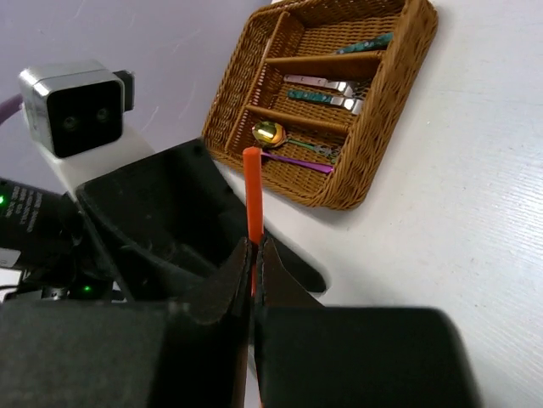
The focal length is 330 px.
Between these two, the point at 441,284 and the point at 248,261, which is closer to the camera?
the point at 248,261

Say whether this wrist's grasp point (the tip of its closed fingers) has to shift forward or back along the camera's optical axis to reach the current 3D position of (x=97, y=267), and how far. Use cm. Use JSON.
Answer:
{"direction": "forward", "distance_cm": 8.6}

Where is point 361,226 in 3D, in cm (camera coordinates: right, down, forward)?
(10.8, 2.1, 40.3)

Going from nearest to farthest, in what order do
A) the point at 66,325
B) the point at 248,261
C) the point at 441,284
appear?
1. the point at 66,325
2. the point at 248,261
3. the point at 441,284

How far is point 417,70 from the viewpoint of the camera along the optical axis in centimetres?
39.2

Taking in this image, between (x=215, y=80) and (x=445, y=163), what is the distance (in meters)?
0.570

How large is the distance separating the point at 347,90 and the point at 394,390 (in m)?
0.475

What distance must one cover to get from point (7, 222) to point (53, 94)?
9.4 cm

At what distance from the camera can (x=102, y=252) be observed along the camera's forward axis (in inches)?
6.96

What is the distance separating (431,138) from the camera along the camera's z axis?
14.28 inches

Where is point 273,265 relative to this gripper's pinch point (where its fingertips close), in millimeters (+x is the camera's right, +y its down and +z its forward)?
(7, 2, -42)

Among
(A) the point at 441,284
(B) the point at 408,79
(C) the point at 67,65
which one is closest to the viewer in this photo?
(C) the point at 67,65

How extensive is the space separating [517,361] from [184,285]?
26.7 centimetres

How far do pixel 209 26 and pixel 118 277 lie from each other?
69.1 centimetres

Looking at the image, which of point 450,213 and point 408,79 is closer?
point 450,213

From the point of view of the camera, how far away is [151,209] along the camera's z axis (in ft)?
0.582

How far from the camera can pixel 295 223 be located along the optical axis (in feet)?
1.605

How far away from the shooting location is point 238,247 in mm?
128

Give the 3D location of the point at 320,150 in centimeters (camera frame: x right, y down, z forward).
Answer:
(6.9, -8.4, 47.5)

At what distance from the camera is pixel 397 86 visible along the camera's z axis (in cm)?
38.1

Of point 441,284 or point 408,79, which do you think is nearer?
point 441,284

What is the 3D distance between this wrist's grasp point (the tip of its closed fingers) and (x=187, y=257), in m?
0.040

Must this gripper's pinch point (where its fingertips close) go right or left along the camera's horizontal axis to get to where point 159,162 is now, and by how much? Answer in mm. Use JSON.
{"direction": "left", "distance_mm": 58}

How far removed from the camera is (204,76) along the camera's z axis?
74.0cm

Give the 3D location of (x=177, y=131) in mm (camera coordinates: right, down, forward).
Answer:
(-214, -176, 754)

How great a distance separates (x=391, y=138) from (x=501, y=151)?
122 mm

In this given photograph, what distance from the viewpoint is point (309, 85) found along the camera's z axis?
528 mm
